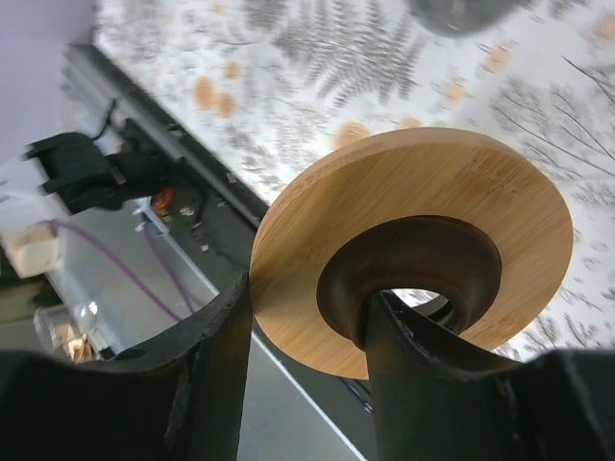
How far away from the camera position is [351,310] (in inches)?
5.24

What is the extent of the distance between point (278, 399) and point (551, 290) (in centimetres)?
42.2

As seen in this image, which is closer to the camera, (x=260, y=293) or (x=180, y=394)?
(x=180, y=394)

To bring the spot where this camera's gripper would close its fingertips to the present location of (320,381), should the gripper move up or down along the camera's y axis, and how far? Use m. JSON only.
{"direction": "down", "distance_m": 0.152}

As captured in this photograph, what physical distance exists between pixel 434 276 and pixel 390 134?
0.160 ft

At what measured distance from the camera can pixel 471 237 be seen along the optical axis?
0.403 feet

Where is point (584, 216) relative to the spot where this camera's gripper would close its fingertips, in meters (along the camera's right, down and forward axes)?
(0.189, -0.032, 0.105)

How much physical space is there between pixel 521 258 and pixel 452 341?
0.069m

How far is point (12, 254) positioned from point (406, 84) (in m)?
0.900

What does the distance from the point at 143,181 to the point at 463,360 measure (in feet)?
1.629

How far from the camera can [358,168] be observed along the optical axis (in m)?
0.112

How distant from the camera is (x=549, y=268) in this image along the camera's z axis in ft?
0.446

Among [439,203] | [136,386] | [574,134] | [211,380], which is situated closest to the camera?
[136,386]

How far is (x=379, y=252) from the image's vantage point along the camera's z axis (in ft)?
0.407

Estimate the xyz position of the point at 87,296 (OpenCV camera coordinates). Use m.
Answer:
(-0.482, 0.133, 0.805)

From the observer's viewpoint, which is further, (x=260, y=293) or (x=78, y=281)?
(x=78, y=281)

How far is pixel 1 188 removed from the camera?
38.0 cm

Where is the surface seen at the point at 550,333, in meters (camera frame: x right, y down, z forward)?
(0.182, 0.076, 0.284)

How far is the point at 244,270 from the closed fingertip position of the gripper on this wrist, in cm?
33.6

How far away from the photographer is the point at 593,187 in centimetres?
24.9

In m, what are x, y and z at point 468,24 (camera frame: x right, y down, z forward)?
(0.114, -0.153, 0.270)

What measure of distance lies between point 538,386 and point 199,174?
491mm

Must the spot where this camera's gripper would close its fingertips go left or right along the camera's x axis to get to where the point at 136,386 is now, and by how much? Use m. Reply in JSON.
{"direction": "left", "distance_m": 0.021}

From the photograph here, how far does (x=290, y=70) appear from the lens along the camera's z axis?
371 millimetres

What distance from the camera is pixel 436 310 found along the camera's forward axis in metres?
0.145

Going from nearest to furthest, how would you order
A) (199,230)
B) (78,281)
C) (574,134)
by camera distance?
(574,134) → (199,230) → (78,281)

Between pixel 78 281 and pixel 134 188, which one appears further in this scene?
pixel 78 281
